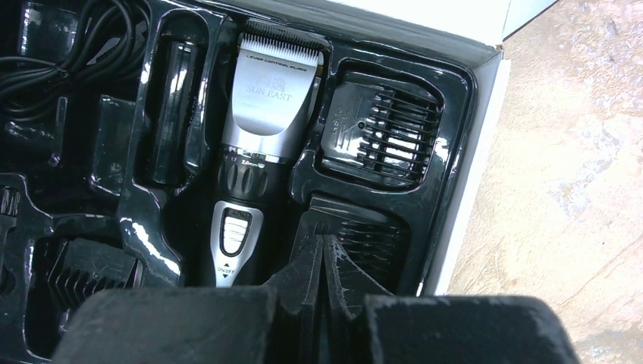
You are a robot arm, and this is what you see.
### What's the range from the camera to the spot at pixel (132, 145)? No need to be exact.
0.15 metres

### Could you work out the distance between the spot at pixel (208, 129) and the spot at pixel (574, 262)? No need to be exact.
0.23 metres

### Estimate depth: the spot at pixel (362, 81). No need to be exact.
0.16 metres

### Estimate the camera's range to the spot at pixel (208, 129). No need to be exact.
0.16 metres

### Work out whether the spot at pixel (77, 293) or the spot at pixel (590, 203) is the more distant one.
the spot at pixel (590, 203)

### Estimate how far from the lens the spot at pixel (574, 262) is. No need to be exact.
0.21 metres

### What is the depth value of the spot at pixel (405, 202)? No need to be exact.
0.16 metres

